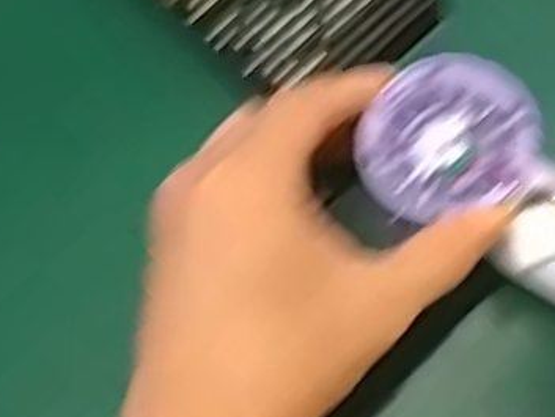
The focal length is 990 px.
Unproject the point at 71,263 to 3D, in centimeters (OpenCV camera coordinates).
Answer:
(-10.9, 2.9, 56.4)

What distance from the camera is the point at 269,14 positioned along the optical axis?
17.34 inches

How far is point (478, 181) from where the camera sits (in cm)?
36.5

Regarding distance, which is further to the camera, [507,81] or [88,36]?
[88,36]

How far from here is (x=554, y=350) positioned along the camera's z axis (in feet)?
1.320

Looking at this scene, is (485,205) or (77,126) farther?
(77,126)

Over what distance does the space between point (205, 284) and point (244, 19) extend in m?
0.163

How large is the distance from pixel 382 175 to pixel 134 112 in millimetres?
262

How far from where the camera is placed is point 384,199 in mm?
365

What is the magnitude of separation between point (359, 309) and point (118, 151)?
0.297m

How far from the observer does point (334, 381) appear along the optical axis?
12.69 inches

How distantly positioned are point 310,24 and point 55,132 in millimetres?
196

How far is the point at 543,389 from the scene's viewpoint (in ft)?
1.324

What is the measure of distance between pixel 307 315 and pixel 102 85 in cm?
30.8

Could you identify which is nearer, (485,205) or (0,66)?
(485,205)

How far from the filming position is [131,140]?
23.34 inches

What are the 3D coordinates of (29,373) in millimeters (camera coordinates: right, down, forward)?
(-122, 82, 531)

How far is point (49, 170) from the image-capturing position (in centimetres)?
56.9

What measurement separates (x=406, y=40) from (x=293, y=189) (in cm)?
13.4

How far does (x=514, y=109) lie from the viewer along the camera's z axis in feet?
1.214

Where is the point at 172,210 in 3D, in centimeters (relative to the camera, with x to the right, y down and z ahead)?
(-3.3, 0.0, 33.0)
